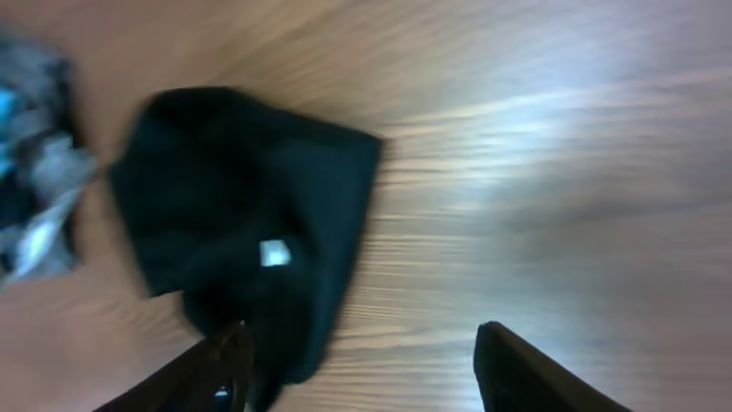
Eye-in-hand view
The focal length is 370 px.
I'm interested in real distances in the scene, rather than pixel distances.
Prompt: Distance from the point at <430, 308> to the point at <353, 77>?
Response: ~19.1 cm

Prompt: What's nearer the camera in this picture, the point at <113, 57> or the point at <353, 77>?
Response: the point at <353, 77>

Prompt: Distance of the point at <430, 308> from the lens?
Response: ~29.0 cm

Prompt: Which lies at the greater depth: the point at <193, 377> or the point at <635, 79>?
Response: the point at <635, 79>

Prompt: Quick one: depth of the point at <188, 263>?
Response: ~34.9 cm

